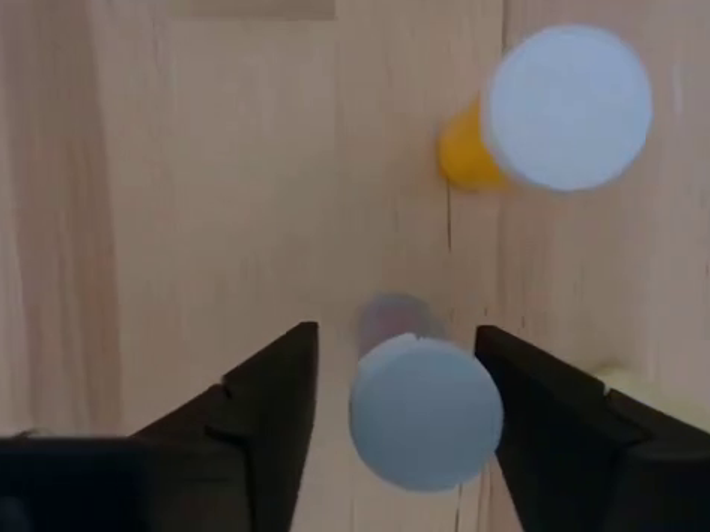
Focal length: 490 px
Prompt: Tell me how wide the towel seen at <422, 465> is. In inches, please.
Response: not in frame

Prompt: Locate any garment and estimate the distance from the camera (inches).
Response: can't see any garment

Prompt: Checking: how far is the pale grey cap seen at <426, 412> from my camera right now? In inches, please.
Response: 3.1

